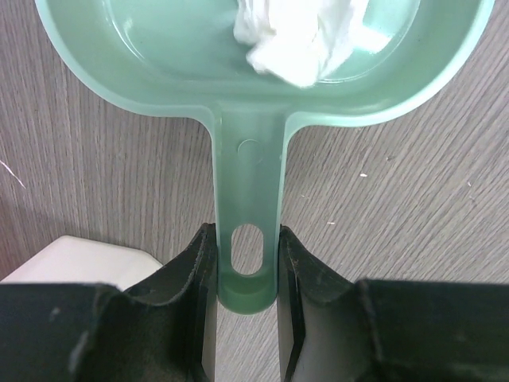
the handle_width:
2.4 cm
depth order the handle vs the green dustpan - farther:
the green dustpan
